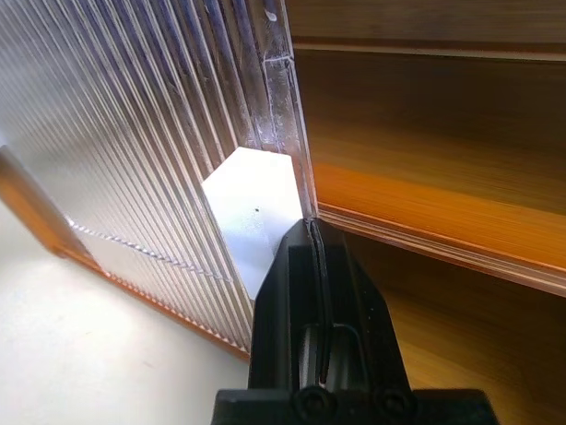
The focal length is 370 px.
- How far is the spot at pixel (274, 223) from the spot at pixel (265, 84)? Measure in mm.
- Approx. 39mm
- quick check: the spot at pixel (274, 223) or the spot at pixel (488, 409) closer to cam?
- The spot at pixel (488, 409)
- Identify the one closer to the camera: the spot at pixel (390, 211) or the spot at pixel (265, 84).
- The spot at pixel (265, 84)
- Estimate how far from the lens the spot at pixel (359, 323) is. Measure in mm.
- Approx. 71mm
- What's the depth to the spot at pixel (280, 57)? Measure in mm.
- Approx. 90mm
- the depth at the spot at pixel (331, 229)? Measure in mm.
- Approx. 104mm
